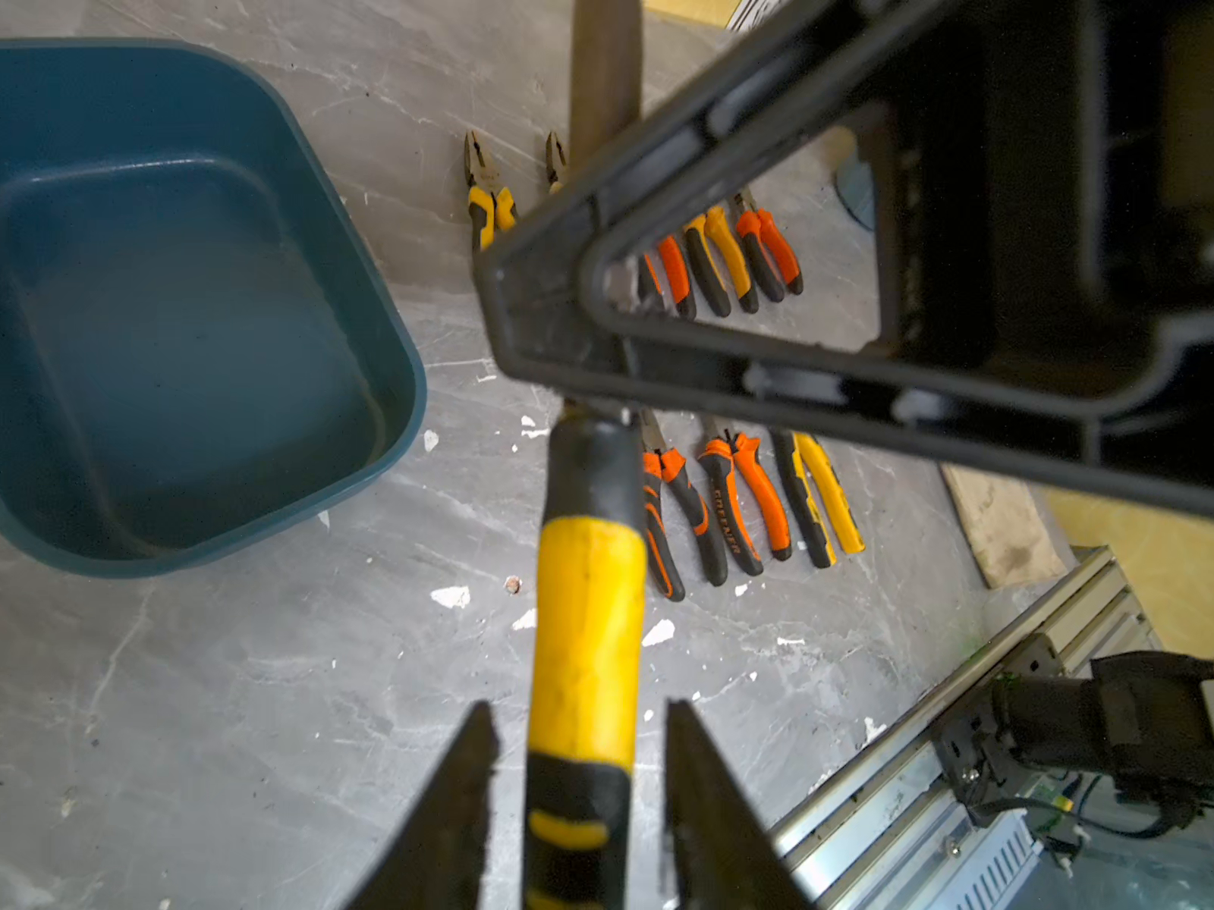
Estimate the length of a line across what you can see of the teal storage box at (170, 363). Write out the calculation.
True span ~ 24.7 cm
Edge pixels: (29, 39), (249, 544)
Span in the image = sqrt((249 - 29)**2 + (544 - 39)**2) = 551 px
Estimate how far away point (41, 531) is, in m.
0.19
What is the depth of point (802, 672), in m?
0.37
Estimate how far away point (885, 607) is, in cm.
42.7
